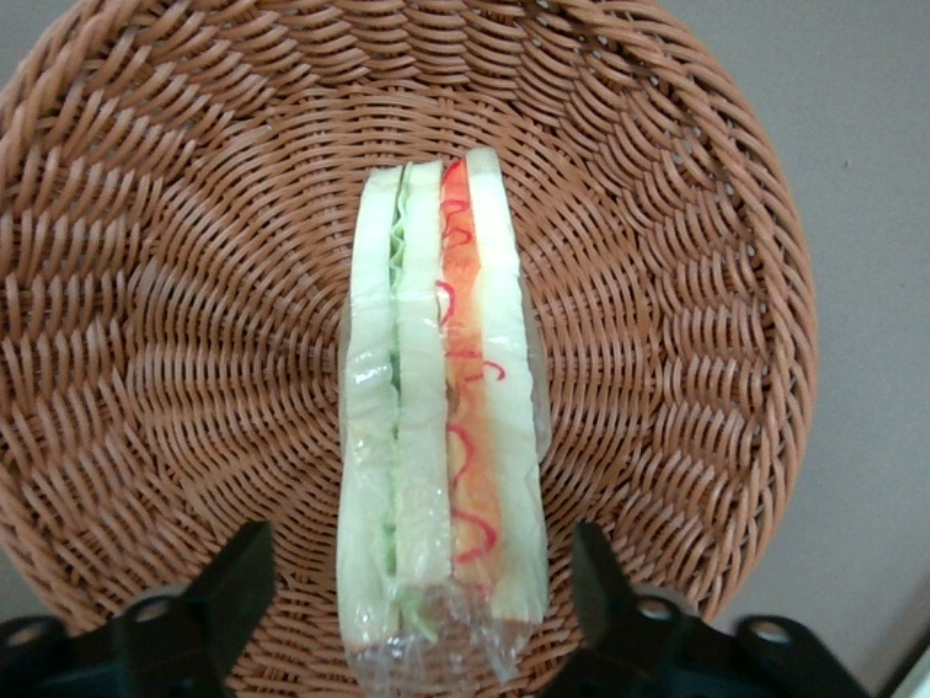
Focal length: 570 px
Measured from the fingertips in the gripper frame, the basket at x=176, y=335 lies eleven centimetres to the left, five centimetres up and seven centimetres forward.
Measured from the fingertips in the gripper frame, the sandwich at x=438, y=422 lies zero centimetres to the right, four centimetres up and two centimetres back.
